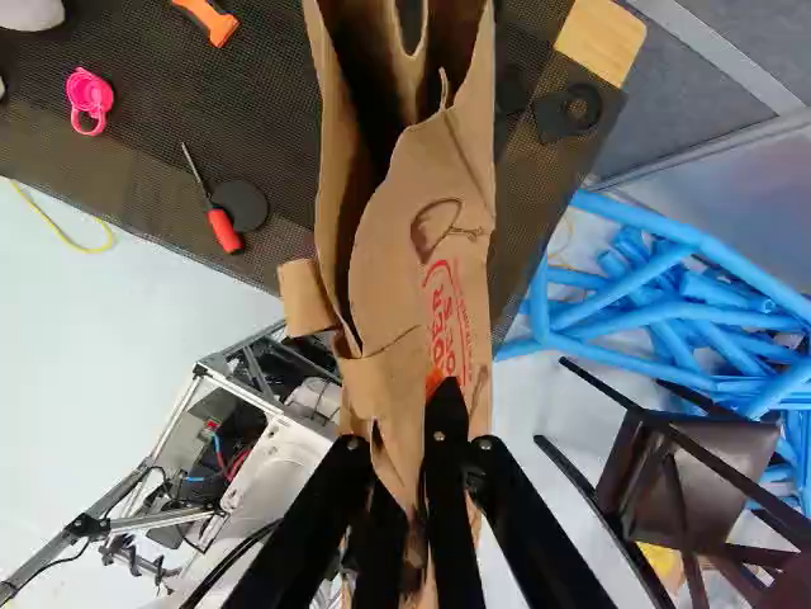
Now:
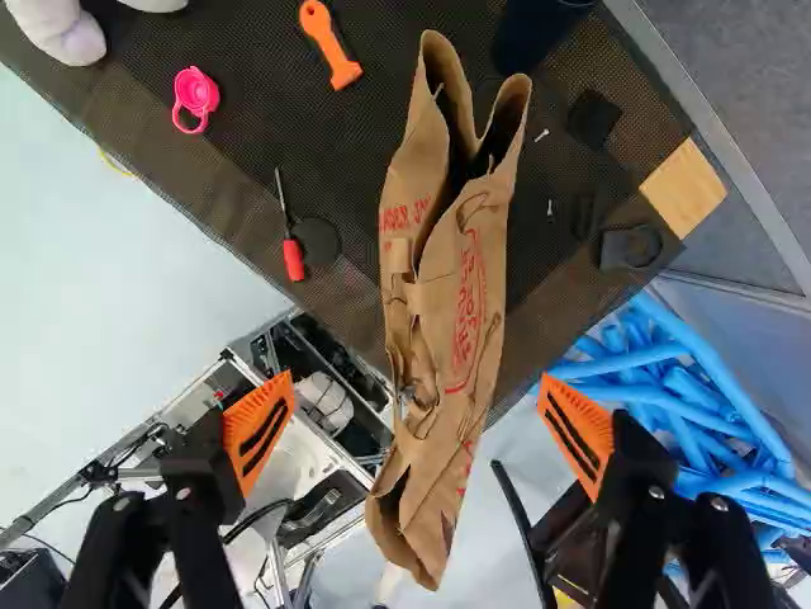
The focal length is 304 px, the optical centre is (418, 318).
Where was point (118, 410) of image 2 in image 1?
hidden
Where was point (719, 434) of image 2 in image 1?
[762, 333]
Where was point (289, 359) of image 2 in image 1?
[277, 371]
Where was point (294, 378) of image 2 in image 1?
[288, 389]
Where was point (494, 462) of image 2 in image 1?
[537, 437]
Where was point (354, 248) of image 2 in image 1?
[285, 202]
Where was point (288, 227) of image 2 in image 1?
[208, 198]
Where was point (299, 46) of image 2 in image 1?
[177, 22]
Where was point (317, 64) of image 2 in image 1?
[195, 30]
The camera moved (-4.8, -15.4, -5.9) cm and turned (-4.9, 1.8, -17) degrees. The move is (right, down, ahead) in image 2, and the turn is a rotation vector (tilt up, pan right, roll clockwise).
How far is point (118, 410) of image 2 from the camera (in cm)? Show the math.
Match in image 1: hidden, so can't triangulate
Estimated depth ~ 127.6 cm
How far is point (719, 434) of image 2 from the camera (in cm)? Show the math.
Match in image 1: (762, 333)
Lens distortion: too large to triangulate
Estimated depth ~ 124.7 cm
